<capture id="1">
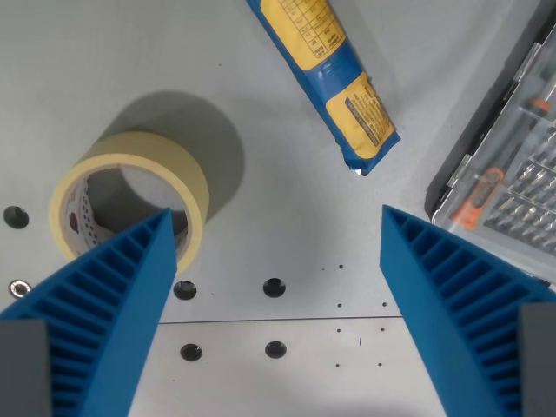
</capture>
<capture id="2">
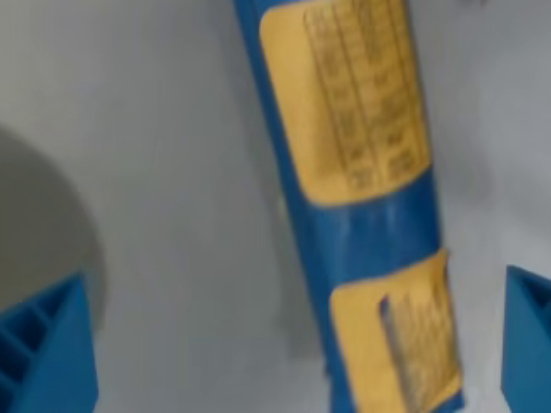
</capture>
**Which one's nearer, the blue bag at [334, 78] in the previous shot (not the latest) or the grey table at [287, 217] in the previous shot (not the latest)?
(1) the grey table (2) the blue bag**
(2)

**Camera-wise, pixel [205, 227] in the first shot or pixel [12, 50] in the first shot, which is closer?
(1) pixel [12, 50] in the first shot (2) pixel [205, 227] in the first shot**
(1)

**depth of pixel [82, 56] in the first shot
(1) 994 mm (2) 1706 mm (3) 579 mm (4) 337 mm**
(4)

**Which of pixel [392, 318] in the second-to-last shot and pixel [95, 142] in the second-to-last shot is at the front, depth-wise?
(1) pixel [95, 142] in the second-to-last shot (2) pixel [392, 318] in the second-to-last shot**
(1)

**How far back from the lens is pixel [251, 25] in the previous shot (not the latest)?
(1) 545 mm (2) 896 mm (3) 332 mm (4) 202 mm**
(3)

